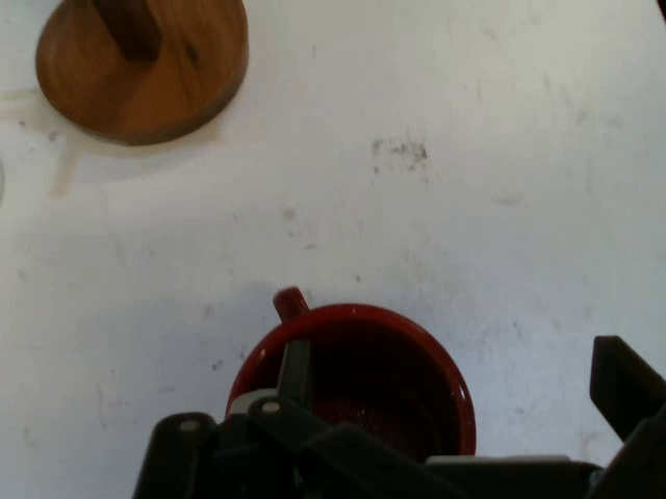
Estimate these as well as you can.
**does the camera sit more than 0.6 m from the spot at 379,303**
no

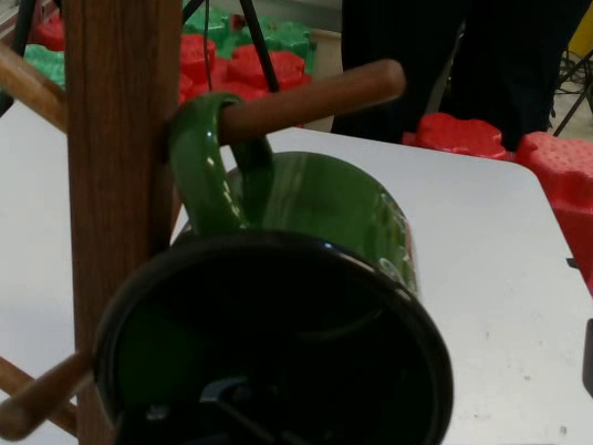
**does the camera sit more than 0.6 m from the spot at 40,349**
no

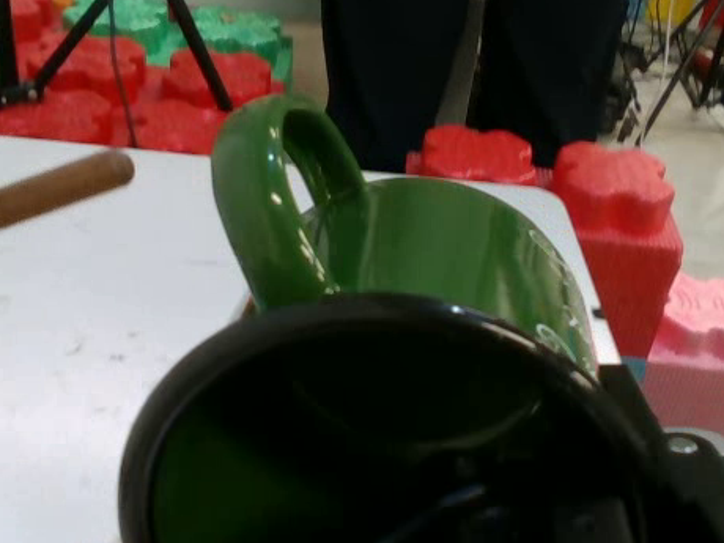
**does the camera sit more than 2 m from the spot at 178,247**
no

